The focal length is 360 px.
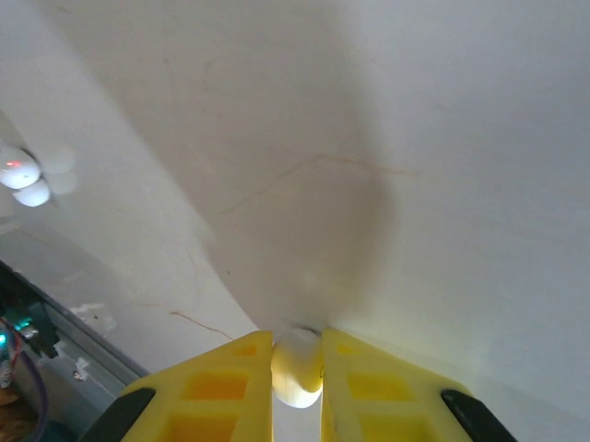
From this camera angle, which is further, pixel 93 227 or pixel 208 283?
pixel 93 227

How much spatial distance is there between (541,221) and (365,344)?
45mm

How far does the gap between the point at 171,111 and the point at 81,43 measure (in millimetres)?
35

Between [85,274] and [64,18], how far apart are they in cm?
12.4

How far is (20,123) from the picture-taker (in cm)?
14.2

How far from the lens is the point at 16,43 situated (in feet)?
0.380

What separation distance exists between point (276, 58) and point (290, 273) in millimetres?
50

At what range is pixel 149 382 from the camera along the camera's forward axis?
0.220 ft

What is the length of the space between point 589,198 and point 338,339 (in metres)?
0.056

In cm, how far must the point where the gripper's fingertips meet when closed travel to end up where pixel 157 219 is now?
6.1

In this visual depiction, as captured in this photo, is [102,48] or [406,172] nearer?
[406,172]

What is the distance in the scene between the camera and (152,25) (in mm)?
79

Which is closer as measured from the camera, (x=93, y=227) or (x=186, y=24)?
(x=186, y=24)

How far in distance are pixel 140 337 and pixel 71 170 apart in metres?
0.086

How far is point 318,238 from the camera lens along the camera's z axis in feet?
0.264

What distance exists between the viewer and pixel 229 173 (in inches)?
3.43

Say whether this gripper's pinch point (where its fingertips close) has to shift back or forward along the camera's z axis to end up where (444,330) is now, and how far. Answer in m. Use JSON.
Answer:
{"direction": "back", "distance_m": 0.021}

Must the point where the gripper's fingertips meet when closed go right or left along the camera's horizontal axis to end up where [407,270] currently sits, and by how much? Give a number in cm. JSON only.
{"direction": "right", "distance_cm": 2.1}

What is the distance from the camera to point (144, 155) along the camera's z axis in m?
0.104

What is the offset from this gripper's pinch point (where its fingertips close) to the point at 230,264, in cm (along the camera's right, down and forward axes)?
(-2.0, -2.1, 1.1)

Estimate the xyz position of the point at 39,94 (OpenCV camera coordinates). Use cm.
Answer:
(-8.7, -4.4, 12.3)

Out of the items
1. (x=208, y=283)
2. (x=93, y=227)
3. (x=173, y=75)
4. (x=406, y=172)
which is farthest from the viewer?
(x=93, y=227)

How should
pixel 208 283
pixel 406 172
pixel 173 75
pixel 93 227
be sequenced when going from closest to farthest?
pixel 406 172, pixel 173 75, pixel 208 283, pixel 93 227

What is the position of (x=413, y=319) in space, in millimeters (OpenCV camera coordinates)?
(25, 21, 76)

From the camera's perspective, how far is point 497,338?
67 mm

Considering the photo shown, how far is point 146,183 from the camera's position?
0.110 metres

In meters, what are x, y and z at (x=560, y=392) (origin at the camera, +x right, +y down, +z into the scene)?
(0.048, 0.031, 0.065)
